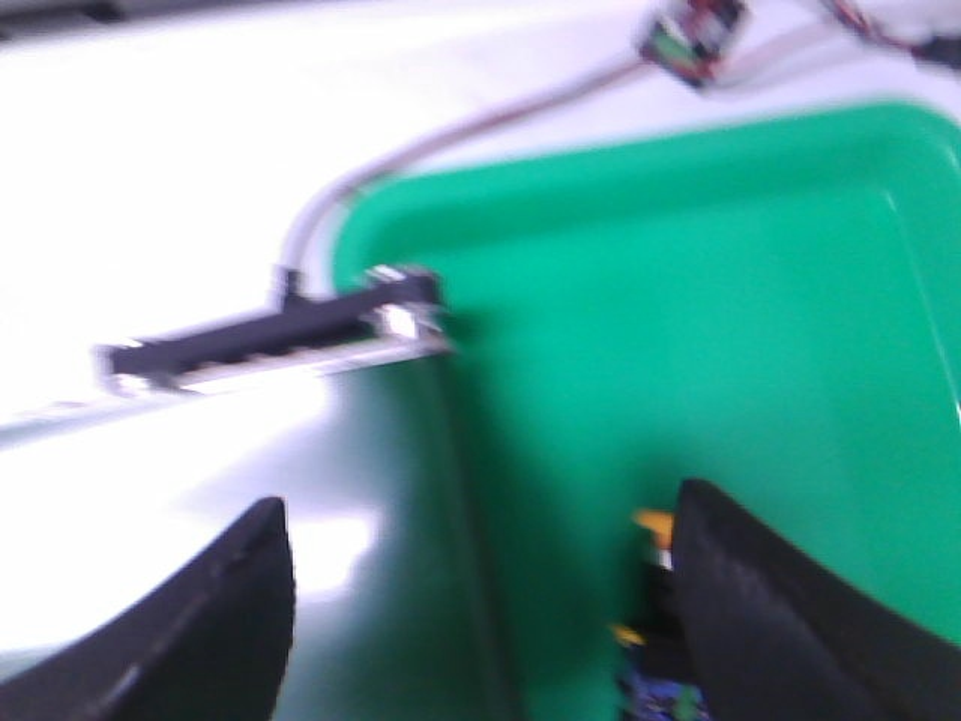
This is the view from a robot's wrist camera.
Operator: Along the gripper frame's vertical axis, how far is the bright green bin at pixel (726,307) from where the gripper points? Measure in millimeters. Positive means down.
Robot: 22
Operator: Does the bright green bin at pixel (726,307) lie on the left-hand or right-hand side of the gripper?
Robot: right
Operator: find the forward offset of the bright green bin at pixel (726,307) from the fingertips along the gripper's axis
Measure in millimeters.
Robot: 191
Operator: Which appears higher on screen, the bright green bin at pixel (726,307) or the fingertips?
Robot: the bright green bin at pixel (726,307)
